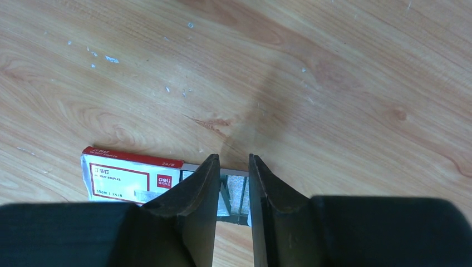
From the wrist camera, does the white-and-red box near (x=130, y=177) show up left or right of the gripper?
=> left
